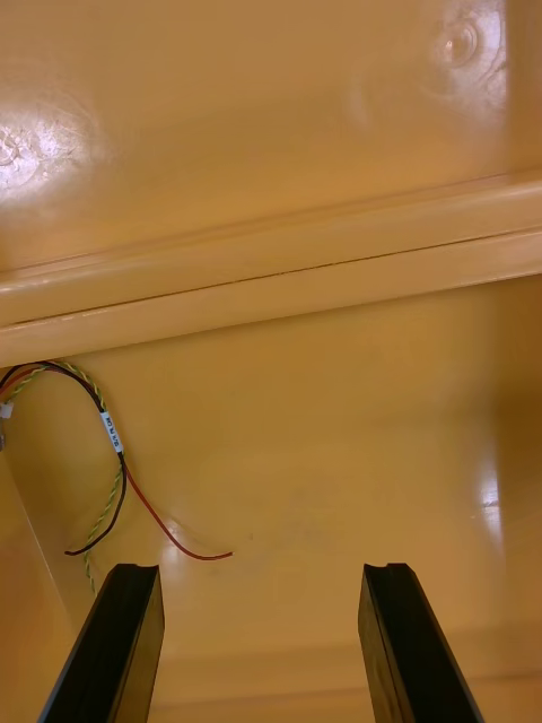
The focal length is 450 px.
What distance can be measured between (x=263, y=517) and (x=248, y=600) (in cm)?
6.2

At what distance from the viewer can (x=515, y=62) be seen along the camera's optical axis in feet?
0.621

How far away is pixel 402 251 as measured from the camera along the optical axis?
0.490 feet

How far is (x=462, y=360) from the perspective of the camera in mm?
228

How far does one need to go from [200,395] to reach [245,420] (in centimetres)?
2.8

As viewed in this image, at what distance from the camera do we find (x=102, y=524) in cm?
26.6

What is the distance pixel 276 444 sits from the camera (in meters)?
0.246

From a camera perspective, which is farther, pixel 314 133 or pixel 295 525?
pixel 295 525

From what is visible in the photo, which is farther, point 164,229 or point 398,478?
point 398,478

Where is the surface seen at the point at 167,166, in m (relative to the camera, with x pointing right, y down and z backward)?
(-0.043, -0.090, -0.206)

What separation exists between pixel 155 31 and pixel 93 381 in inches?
6.57

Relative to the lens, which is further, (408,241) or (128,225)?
(128,225)

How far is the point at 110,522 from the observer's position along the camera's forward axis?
26.5cm

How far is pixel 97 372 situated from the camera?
9.35 inches

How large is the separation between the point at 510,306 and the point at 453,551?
146mm

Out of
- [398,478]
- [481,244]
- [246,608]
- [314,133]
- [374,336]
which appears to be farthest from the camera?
[246,608]

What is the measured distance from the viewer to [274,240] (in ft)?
0.493

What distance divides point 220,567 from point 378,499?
0.105 metres

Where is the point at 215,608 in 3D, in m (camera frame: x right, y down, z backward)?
(-0.029, 0.157, -0.281)

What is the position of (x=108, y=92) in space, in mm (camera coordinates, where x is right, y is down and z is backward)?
(-68, -120, -197)

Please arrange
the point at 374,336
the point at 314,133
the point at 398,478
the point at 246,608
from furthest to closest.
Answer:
the point at 246,608, the point at 398,478, the point at 374,336, the point at 314,133

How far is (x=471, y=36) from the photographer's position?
187 millimetres

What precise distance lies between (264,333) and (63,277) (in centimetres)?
10.2
